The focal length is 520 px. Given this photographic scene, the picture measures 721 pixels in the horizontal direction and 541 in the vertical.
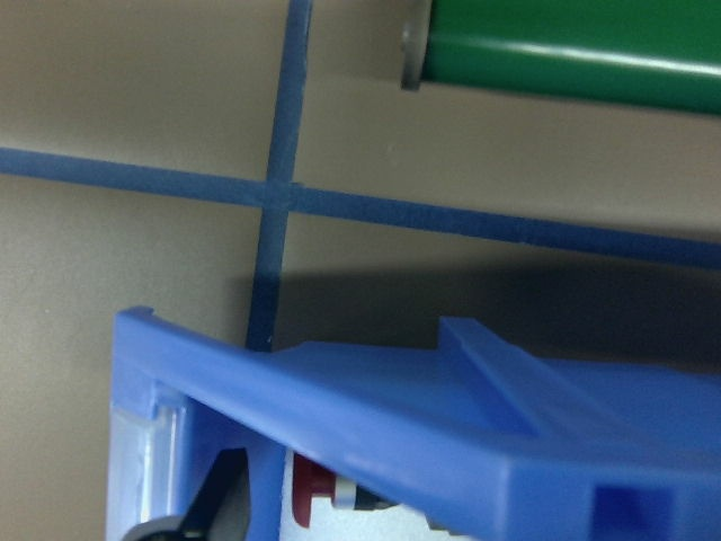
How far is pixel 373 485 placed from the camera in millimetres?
79

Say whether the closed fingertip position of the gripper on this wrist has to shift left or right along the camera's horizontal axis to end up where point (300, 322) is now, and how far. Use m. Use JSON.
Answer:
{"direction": "left", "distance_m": 0.037}

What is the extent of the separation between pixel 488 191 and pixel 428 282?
0.136ft

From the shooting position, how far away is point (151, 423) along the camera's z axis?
137 millimetres

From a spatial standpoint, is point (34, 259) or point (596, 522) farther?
point (34, 259)

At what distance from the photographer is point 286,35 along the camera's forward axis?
0.198m

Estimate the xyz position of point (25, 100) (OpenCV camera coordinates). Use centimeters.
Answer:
(-13.0, -6.6, 20.0)

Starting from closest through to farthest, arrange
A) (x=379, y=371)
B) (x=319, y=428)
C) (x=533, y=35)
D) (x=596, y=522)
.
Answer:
(x=596, y=522)
(x=319, y=428)
(x=533, y=35)
(x=379, y=371)

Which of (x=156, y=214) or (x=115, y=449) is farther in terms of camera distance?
(x=156, y=214)

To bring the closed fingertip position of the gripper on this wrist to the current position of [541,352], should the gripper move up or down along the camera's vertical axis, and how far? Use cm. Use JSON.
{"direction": "up", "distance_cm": 2.7}

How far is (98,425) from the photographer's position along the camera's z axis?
20.4cm

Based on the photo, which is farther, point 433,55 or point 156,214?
point 156,214

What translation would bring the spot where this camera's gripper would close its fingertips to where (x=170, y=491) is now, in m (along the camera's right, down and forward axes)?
(-0.063, 0.000, -0.023)

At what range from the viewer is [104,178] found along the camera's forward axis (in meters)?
0.200

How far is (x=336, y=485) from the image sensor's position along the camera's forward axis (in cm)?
14.8

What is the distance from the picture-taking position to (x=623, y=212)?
198 millimetres

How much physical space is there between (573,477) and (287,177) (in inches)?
6.25

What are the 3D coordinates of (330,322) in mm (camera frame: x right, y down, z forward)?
(-13, 19, 201)

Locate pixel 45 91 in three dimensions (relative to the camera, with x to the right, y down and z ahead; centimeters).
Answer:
(-12.2, -6.9, 20.0)

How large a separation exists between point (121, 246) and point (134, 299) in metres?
0.021

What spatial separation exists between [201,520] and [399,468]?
6.0 cm

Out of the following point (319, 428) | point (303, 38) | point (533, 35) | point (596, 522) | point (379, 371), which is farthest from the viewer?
point (303, 38)

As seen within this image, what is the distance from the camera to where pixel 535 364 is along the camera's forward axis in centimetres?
14.1

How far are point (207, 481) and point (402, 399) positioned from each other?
52 mm

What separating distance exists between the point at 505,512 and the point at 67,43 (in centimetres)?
22.1

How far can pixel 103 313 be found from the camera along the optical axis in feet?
0.664

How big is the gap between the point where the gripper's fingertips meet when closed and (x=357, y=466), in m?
0.085
